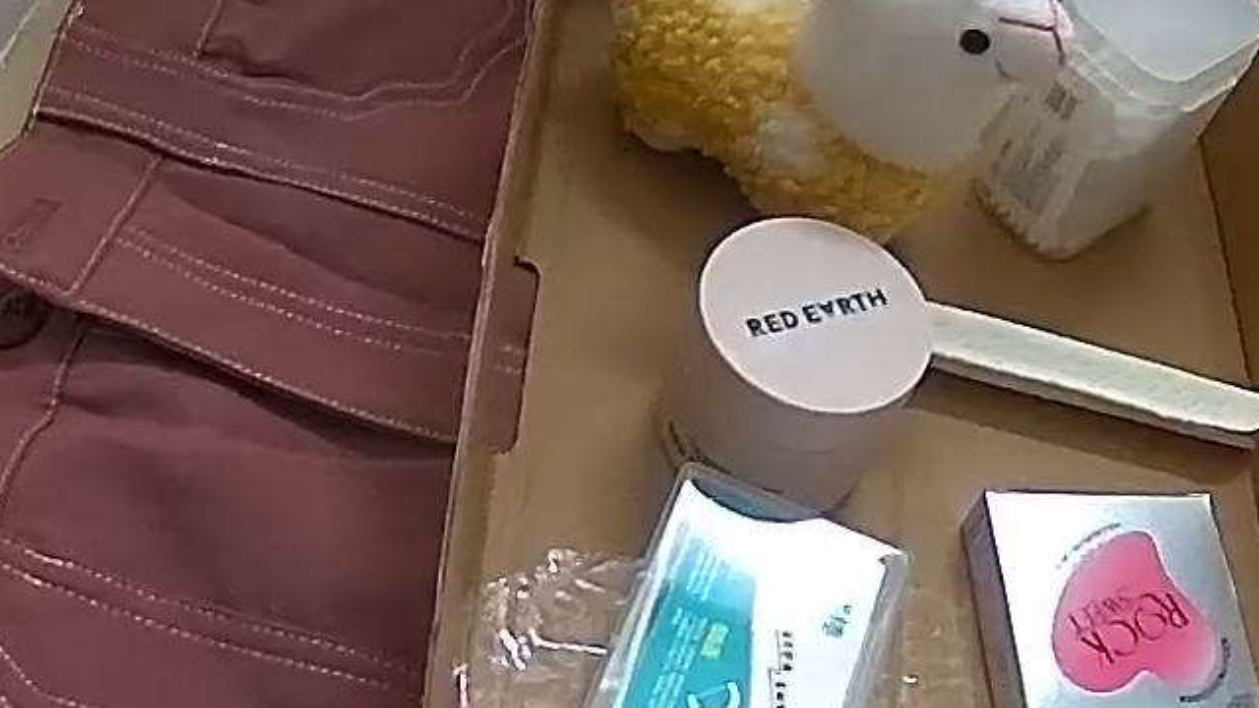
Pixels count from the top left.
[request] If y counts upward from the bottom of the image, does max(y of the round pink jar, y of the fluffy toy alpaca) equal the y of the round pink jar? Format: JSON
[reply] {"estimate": "no"}
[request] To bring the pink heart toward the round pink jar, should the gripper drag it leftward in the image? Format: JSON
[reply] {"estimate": "yes"}
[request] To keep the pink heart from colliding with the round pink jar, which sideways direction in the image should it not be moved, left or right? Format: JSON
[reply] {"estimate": "left"}
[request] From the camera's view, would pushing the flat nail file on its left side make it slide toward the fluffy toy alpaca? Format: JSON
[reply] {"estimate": "no"}
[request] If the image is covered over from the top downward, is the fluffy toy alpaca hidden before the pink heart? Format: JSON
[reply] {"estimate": "yes"}
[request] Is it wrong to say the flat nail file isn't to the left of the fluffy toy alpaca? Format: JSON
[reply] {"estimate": "no"}
